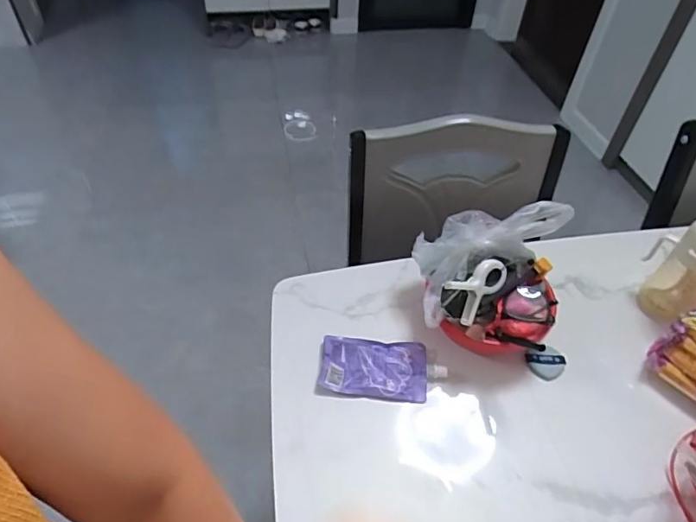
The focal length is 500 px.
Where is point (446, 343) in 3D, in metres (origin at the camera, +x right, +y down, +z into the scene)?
(0.148, 0.124, 0.745)

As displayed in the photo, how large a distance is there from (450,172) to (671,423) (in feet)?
1.66

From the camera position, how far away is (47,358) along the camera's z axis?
0.26m

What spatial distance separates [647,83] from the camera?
6.733 feet

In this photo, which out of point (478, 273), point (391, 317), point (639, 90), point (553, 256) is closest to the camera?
point (478, 273)

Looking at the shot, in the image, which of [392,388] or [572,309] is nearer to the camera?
[392,388]

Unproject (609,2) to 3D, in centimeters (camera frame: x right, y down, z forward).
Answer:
(117.3, -115.7, 221.9)

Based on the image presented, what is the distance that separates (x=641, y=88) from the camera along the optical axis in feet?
6.88

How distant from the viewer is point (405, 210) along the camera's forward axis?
97.5 centimetres

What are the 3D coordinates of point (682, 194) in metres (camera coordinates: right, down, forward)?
(0.644, -0.129, 0.955)

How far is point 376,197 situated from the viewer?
3.159 feet

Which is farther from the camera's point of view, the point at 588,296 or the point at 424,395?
the point at 588,296

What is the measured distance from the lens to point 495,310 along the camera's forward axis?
676mm

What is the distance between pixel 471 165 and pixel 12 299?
2.534 ft

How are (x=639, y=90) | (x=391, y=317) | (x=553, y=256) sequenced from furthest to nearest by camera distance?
(x=639, y=90) > (x=553, y=256) > (x=391, y=317)

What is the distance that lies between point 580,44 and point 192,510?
9.267ft

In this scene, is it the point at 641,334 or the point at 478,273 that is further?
the point at 641,334

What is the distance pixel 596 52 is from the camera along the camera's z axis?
2.48 meters

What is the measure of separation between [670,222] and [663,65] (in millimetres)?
1352

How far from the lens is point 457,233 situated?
0.70 meters

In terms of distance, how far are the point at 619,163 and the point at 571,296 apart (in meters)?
1.86

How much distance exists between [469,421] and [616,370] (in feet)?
0.94

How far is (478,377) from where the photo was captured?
0.70 metres
